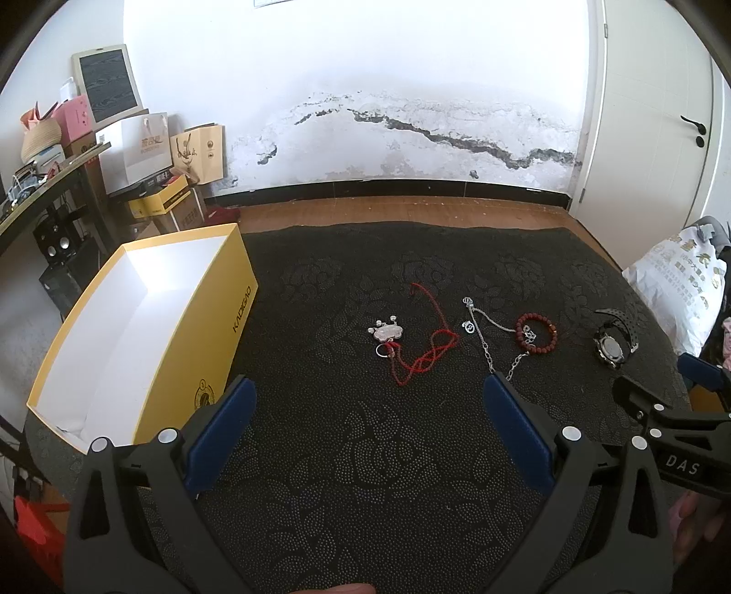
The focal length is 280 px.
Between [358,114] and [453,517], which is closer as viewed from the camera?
[453,517]

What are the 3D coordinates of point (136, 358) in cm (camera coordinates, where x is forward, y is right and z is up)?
(29.2, -32.7, -8.8)

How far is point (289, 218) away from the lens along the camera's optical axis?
4.817ft

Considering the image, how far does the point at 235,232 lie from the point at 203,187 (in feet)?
5.366

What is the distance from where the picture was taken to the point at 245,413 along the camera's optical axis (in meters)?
0.096

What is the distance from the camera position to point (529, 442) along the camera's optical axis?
6.7 centimetres

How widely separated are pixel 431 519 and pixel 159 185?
1.544 meters

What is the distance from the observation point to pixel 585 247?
45.5 cm

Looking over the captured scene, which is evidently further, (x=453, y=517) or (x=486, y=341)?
(x=486, y=341)

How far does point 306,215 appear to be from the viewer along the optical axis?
1479mm

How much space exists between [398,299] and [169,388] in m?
0.285

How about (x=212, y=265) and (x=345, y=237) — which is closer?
(x=212, y=265)

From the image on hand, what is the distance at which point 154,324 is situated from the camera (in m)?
0.337

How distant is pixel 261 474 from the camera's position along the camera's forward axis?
208mm

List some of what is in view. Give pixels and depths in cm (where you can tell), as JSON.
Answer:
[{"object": "red cord", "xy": [433, 354]}, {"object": "white door", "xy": [654, 114]}, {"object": "dark red bead bracelet", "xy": [535, 331]}, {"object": "open yellow box", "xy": [151, 320], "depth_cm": 34.2}, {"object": "dark patterned mat", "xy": [366, 457], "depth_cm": 22.3}, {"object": "silver chain", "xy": [489, 361]}]

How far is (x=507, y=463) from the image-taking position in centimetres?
20.4

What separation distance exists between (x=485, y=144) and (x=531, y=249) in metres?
1.284

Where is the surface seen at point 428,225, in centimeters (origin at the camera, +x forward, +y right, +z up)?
(50.6, 11.7, 13.4)
